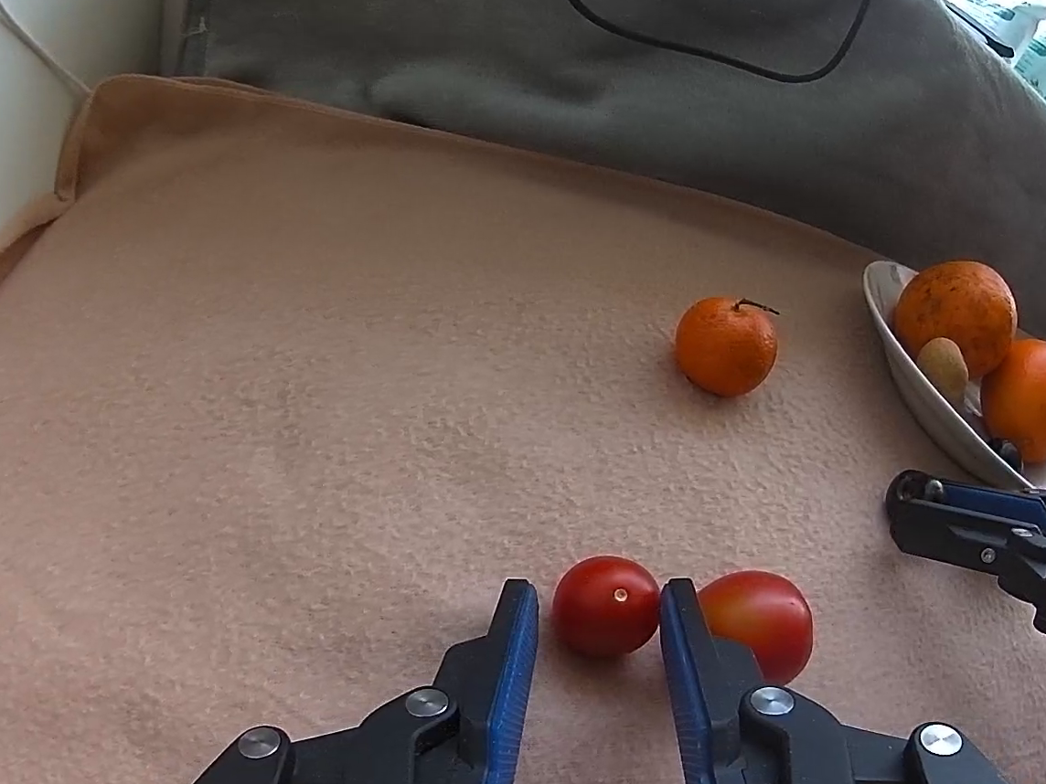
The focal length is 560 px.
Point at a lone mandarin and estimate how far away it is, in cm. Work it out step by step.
Position in the image: (727, 346)
Edges: (674, 339), (778, 355)
Size in the image = √((778 - 674)² + (355 - 339)²) = 105 px
True size ≈ 3.8 cm
Depth = focal length × true size / size in the image = 560 × 3.8 / 105 = 20.3 cm
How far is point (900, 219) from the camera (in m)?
0.296
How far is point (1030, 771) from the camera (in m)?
0.131
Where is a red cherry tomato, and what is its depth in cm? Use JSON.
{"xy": [605, 607], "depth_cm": 11.6}
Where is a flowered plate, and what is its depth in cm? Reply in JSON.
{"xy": [912, 382], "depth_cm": 21.7}
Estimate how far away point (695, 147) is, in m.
0.251
